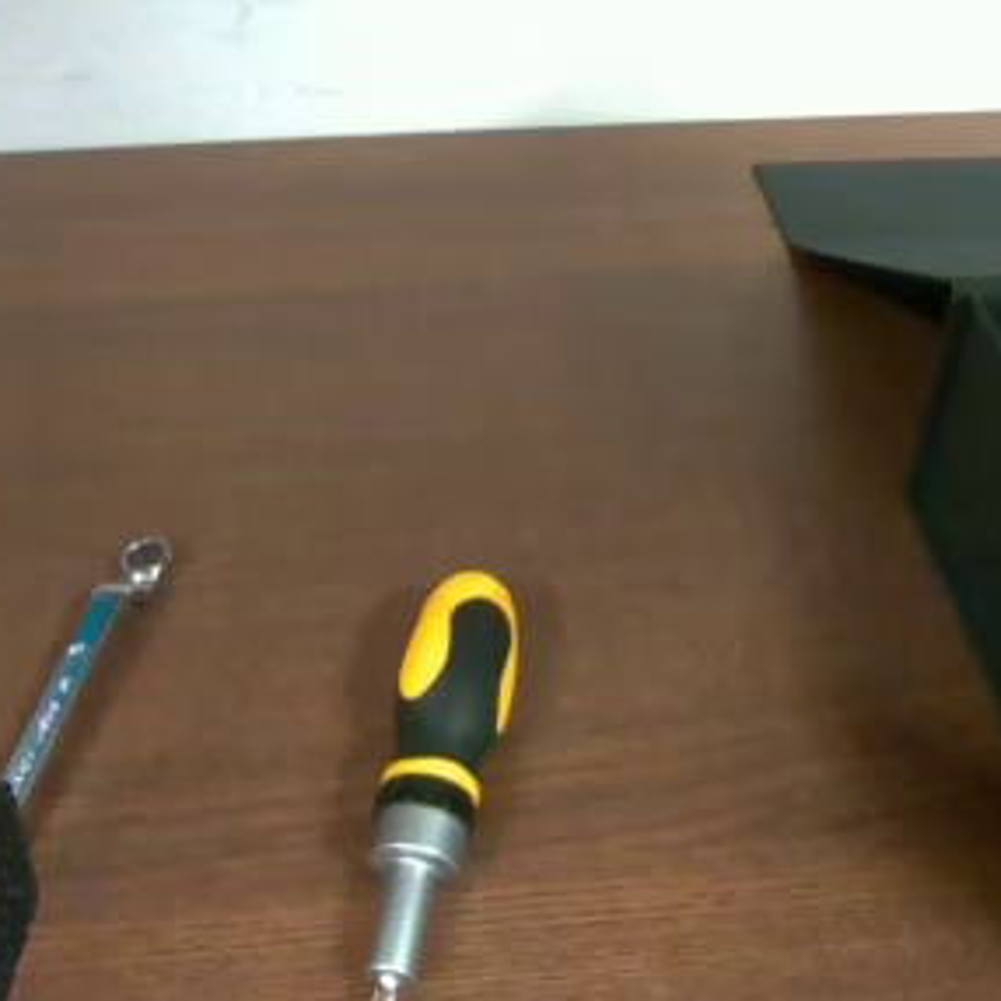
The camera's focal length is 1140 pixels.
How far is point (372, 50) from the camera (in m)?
0.566
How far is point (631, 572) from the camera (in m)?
0.354
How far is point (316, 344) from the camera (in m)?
0.447
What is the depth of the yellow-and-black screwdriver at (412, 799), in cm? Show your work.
Real span ≈ 2.3 cm
Opposite edges: (379, 793), (475, 812)
Span in the image = √((475 − 379)² + (812 − 793)²) = 98 px
Distance from the camera = focal length × real span ÷ span in the image = 1140 × 2.3 ÷ 98 = 26.8 cm
